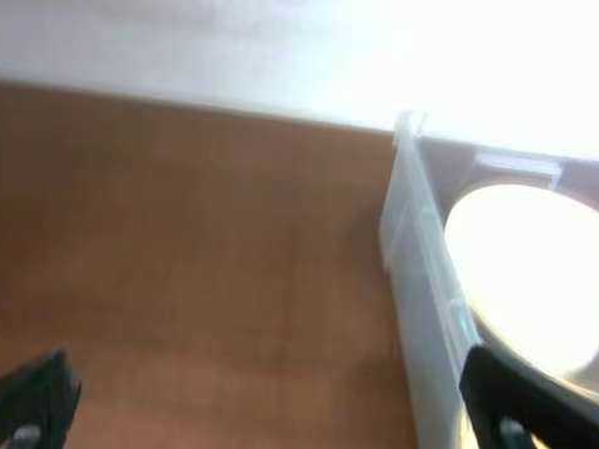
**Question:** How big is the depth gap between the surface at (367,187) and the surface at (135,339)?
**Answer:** 204 millimetres

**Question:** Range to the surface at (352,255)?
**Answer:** 436 millimetres

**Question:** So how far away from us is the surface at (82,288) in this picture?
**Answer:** 354 millimetres

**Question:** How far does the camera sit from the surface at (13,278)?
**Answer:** 348 millimetres

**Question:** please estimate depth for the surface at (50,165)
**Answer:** 469 millimetres

